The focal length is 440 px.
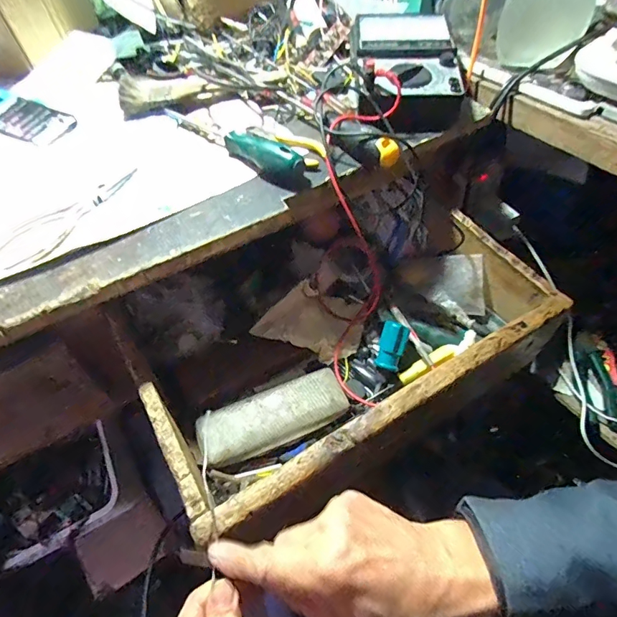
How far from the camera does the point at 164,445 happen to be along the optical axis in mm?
362

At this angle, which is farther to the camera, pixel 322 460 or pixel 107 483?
pixel 107 483

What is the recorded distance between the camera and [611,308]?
0.66m

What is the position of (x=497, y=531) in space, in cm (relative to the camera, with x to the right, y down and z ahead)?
(12.9, 15.2, 30.0)

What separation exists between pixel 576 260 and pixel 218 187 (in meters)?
0.53

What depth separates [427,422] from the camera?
938 millimetres

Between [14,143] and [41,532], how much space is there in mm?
625

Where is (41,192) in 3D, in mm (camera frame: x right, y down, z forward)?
(-254, -110, 419)

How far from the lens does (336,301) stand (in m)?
0.54

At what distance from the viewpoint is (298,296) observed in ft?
1.72

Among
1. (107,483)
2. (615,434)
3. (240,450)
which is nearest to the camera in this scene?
(240,450)

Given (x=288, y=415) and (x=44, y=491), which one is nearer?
(x=288, y=415)

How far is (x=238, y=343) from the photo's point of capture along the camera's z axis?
48.2 centimetres

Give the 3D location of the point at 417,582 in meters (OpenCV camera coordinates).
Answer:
(0.067, 0.168, 0.270)

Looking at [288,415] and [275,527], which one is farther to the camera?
[275,527]

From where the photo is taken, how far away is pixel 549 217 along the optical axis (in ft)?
2.02

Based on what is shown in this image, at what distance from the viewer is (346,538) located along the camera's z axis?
270 mm

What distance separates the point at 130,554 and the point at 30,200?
62.2 cm

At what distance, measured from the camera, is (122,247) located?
1.223ft

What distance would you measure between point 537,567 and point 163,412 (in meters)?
0.30

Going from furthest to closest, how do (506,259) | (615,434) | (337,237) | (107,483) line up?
1. (107,483)
2. (615,434)
3. (337,237)
4. (506,259)

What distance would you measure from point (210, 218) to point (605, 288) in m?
0.58

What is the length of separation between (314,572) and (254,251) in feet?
1.13
